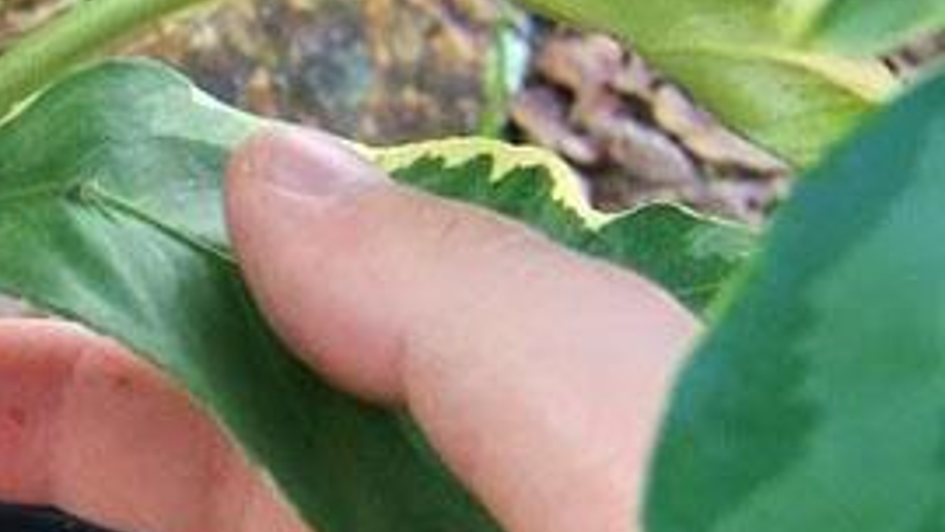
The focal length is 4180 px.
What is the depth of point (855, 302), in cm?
41.0
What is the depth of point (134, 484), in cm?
70.0
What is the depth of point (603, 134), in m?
1.247
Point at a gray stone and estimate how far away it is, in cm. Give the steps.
Position in the image: (348, 54)
Edge pixels: (141, 50), (488, 57)
Span in the image = √((488 - 141)² + (57 - 50)²) = 347 px
Physical span ≈ 9.6 cm
Depth = focal length · physical span / span in the image = 4180 · 9.6 / 347 = 115.6 cm
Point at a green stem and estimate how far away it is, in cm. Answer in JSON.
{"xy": [131, 19], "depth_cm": 50.7}
